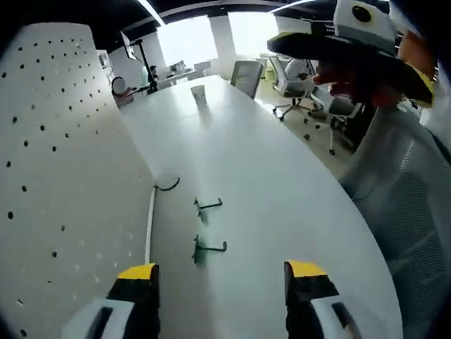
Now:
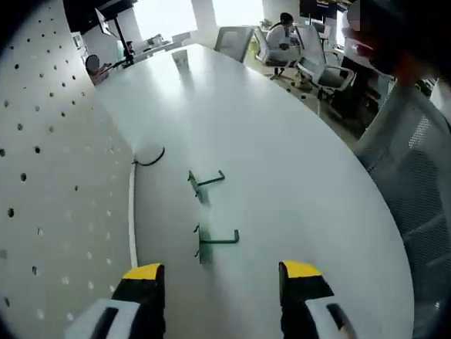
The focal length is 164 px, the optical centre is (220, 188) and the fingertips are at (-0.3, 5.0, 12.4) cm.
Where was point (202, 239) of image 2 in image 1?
[198, 246]
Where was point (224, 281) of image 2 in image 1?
[212, 283]
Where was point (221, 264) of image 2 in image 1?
[211, 267]
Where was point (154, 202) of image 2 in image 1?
[168, 221]
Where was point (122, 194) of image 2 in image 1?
[143, 214]
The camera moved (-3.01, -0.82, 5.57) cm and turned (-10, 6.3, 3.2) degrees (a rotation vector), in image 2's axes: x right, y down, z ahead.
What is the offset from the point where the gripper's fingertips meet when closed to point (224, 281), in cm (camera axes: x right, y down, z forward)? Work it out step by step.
In image 1: (212, 283)
Lens distortion: significant, but it mostly cancels in the depth
With the camera's turn undone = (212, 283) rotated by (10, -6.3, -3.2) degrees = (199, 249)
Disparity in y = 249 - 281 = -32 px
Pixels from centre = 249 - 188 = 61 px
Depth = (focal length × move down - pixels from centre × move ahead) / disparity = (164 × (-0.82) - 61 × 5.57) / (-32) = (-134.48 - 339.77) / (-32) = -474.25 / (-32) = 14.8 cm
Right of the camera ≈ 0.5 cm
Down from the camera ≈ 9.4 cm
From the fingertips = (right, down, depth) - fingertips = (0.5, 9.4, 14.8) - (-0.3, 5.0, 12.4) = (0.8, 4.4, 2.4) cm
Would closing now pinch that exact spot? no
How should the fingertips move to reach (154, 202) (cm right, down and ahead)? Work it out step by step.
In image 1: (168, 221)
Lens distortion: small
With the camera's turn undone = (168, 221) rotated by (10, -6.3, -3.2) degrees = (150, 196)
Disparity in y = 196 - 202 = -6 px, too small to triangulate
Depth by eye ≈ 20.3 cm
Right of the camera ≈ -8.7 cm
Down from the camera ≈ 1.8 cm
From the fingertips = (right, down, depth) - fingertips = (-8.7, 1.8, 20.3) - (-0.3, 5.0, 12.4) = (-8.4, -3.2, 7.9) cm
Would closing now pinch that exact spot? no
